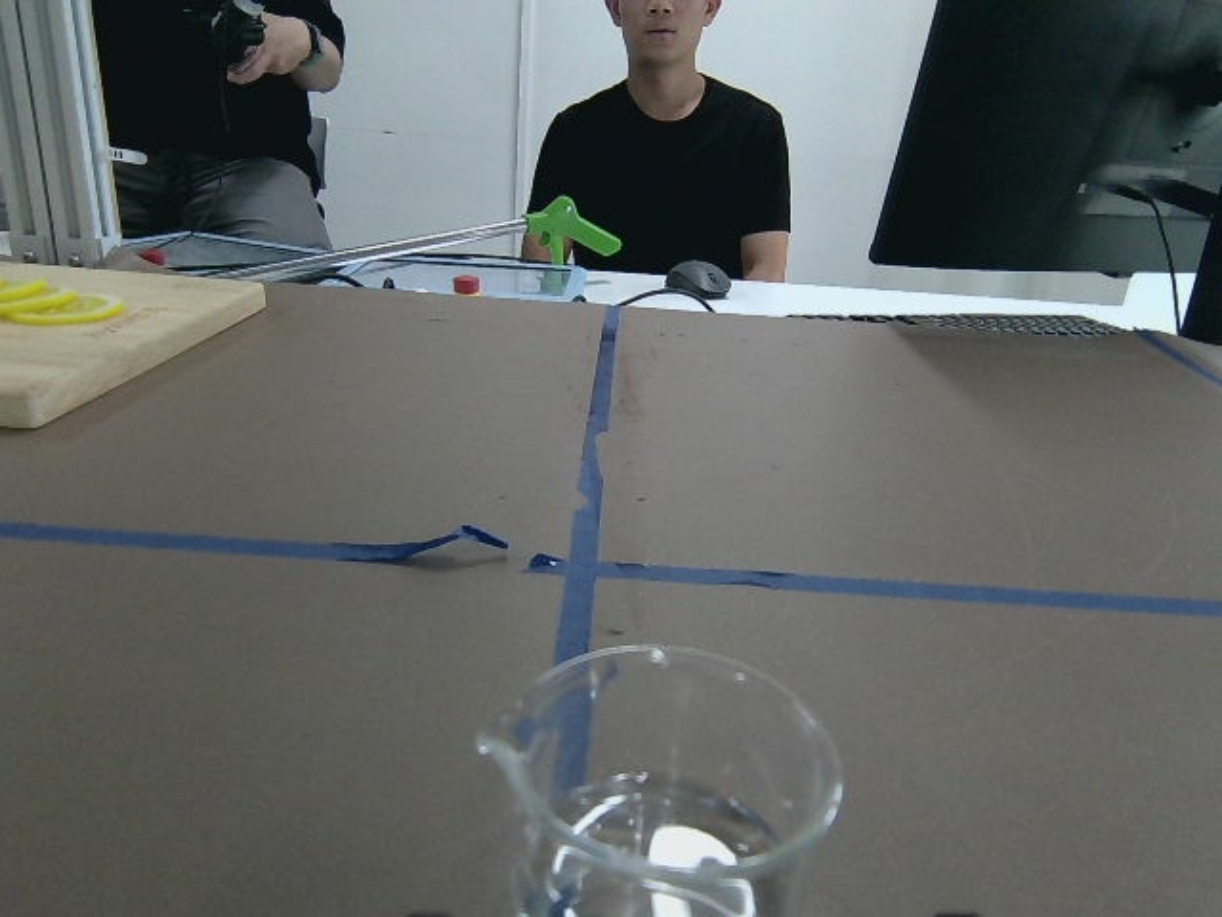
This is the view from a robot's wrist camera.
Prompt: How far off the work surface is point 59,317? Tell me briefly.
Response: It's 20 mm up.

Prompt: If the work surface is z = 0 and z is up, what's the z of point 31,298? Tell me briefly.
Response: Its height is 25 mm.

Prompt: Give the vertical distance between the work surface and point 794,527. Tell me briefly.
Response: Its height is 0 mm.

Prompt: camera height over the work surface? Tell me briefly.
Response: The camera is at 153 mm.

